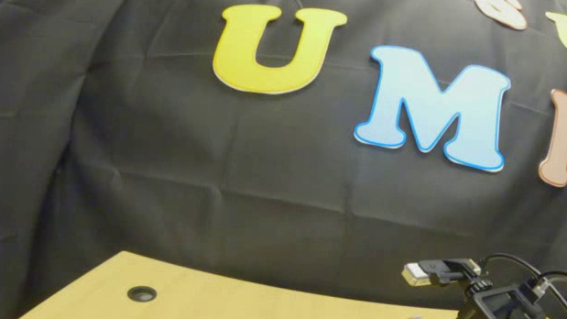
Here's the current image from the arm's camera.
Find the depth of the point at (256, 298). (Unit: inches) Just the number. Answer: 22.8
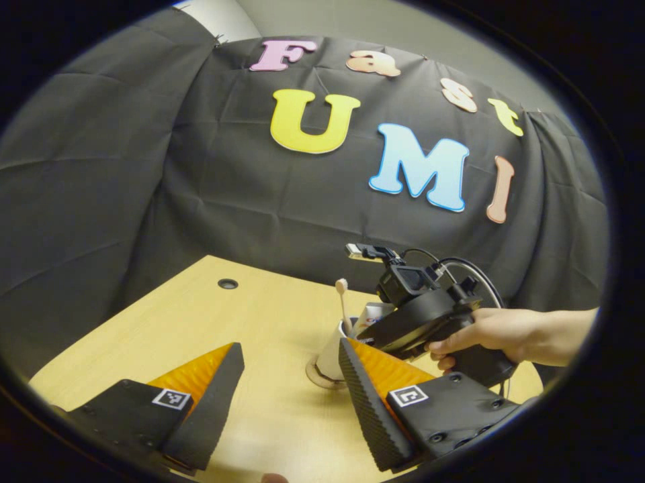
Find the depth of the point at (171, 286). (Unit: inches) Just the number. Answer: 18.8
